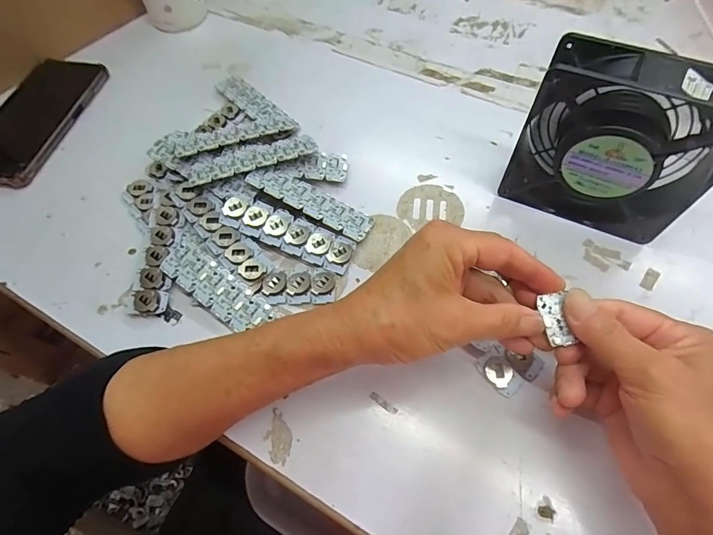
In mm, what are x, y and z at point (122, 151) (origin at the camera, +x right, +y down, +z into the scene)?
(-255, -126, 442)

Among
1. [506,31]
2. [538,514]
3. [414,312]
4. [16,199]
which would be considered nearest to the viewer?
[414,312]

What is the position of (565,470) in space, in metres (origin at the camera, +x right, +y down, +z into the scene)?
(0.124, 0.121, 0.240)

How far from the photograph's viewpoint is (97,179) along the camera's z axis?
0.418m

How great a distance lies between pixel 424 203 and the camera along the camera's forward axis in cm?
34.4

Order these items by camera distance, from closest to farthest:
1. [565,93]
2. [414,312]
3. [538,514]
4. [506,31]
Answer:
[414,312]
[538,514]
[565,93]
[506,31]

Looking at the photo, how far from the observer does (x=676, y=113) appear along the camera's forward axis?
0.879 feet

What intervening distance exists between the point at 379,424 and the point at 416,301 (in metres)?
0.101

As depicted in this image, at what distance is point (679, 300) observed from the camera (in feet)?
0.955

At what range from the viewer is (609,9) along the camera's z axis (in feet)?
1.557

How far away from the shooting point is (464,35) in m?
0.459

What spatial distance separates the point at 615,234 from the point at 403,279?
21.4 centimetres

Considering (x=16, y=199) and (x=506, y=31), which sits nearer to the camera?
(x=16, y=199)

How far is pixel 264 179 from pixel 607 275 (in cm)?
27.7

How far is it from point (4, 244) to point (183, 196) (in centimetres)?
18.3

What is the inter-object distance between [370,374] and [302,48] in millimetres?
375

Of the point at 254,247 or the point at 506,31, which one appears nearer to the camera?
the point at 254,247

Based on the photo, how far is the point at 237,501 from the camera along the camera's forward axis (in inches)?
20.17

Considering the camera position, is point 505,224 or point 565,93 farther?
point 505,224

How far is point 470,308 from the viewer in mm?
211

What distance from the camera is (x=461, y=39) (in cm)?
45.5

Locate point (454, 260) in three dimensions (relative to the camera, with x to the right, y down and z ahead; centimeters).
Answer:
(5.0, -0.4, 20.7)

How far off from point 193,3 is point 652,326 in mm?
552
